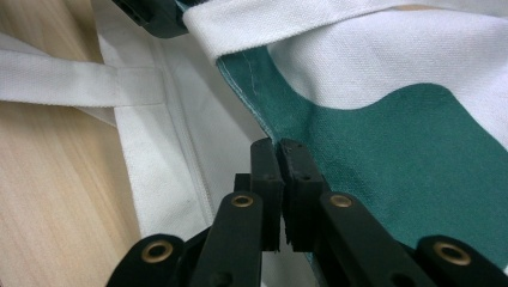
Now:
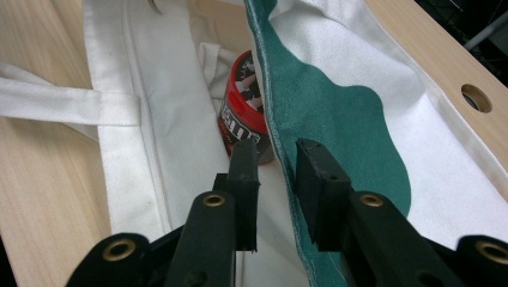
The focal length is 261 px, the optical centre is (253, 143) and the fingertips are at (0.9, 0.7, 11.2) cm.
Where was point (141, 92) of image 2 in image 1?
[164, 65]
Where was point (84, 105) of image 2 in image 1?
[96, 83]
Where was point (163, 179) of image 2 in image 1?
[203, 169]
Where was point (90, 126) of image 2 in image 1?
[104, 108]
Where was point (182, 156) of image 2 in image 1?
[223, 136]
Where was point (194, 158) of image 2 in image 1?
[237, 141]
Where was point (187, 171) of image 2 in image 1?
[230, 158]
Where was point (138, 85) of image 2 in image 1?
[159, 58]
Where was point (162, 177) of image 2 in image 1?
[201, 167]
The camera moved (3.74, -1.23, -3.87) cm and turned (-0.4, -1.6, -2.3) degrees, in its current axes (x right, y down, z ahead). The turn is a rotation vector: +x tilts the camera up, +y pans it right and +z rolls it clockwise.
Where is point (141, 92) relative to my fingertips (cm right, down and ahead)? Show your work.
Match in image 1: (164, 65)
Lens distortion: small
Corrected for the turn = (164, 65) rotated by (0.4, 1.6, 2.3) degrees = (175, 60)
Shift in x = 175 - 141 = 34 px
Pixels from centre = 175 - 253 = -78 px
Depth = (focal length × move right - pixels from centre × move ahead) / shift = (261 × 3.74 - (-78) × (-3.87)) / 34 = (976.14 - 301.86) / 34 = 674.28 / 34 = 19.8 cm
Right of the camera = (x - centre x) × depth / focal length = (141 - 253) × 19.8 / 261 = -8.5 cm
Down from the camera = (y - centre y) × depth / focal length = (92 - 143) × 19.8 / 261 = -3.9 cm
Offset = (right, down, depth) - fingertips = (-8.5, -3.9, 19.8) - (0.9, 0.7, 11.2) = (-9.4, -4.6, 8.6) cm
Between the fingers? no
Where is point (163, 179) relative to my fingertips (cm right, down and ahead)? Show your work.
Match in image 1: (203, 169)
Lens distortion: small
Corrected for the turn = (203, 169) rotated by (0.4, 1.6, 2.3) degrees = (210, 165)
Shift in x = 210 - 163 = 47 px
Pixels from centre = 210 - 253 = -43 px
Depth = (focal length × move right - pixels from centre × move ahead) / shift = (261 × 3.74 - (-43) × (-3.87)) / 47 = (976.14 - 166.41) / 47 = 809.73 / 47 = 17.2 cm
Right of the camera = (x - centre x) × depth / focal length = (163 - 253) × 17.2 / 261 = -5.9 cm
Down from the camera = (y - centre y) × depth / focal length = (179 - 143) × 17.2 / 261 = 2.4 cm
Offset = (right, down, depth) - fingertips = (-5.9, 2.4, 17.2) - (0.9, 0.7, 11.2) = (-6.8, 1.7, 6.0) cm
Between the fingers? no
